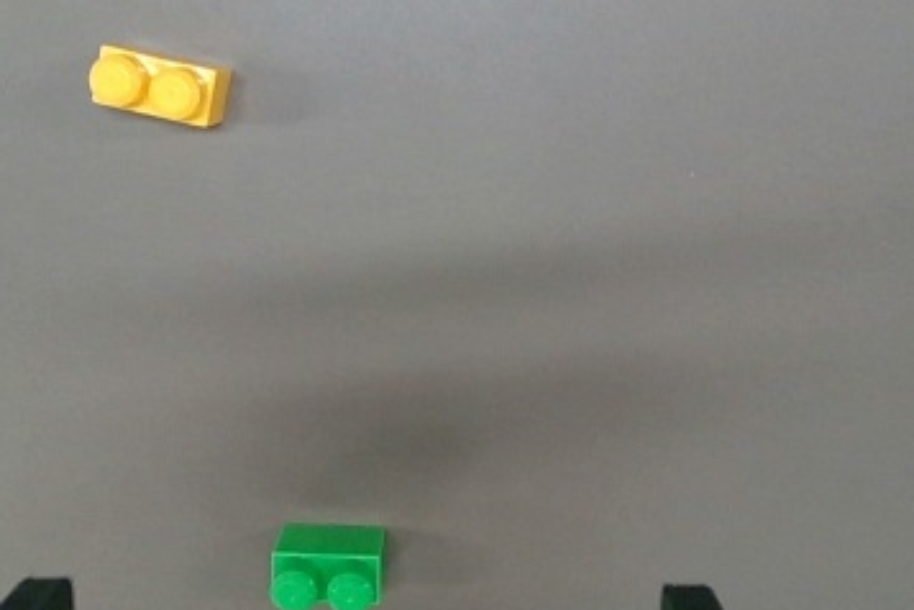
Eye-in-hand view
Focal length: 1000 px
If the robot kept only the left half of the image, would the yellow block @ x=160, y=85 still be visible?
Yes.
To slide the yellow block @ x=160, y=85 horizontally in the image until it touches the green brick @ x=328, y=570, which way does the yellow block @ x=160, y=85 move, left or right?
Right.
